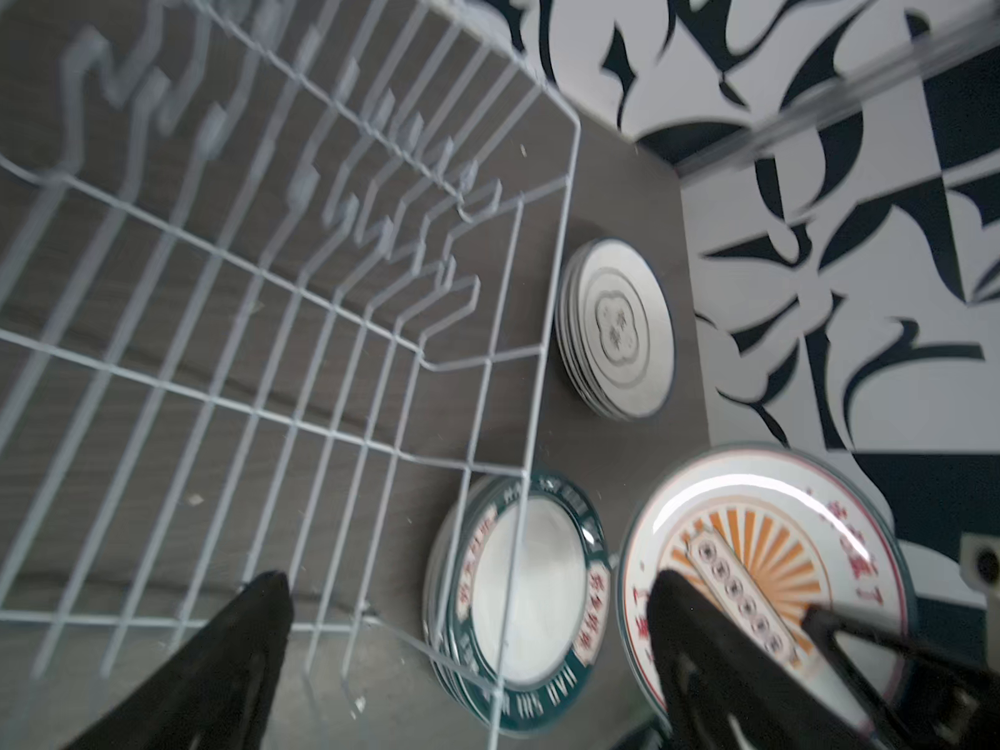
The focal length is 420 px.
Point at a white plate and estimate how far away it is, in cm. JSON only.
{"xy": [755, 517], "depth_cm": 27.5}
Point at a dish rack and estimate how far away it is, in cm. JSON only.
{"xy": [234, 295], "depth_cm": 27.7}
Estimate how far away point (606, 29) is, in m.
0.525
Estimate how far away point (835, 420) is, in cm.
58.8
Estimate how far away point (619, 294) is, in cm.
52.5
